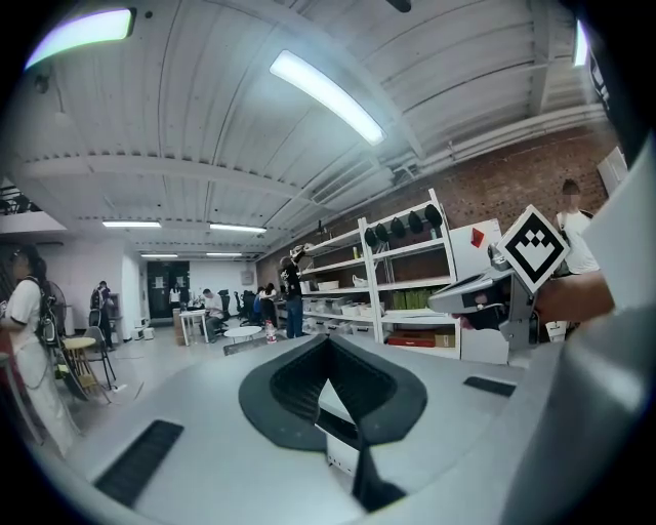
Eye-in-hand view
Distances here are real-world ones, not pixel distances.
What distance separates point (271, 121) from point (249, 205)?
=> Approx. 6.6 ft
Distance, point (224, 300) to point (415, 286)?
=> Approx. 14.9 ft
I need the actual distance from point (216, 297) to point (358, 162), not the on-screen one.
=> Approx. 14.7 ft
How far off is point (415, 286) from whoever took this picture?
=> Approx. 5.2 ft
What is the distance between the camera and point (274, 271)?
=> Approx. 18.7 ft
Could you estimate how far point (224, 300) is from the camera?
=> Approx. 12.6 ft
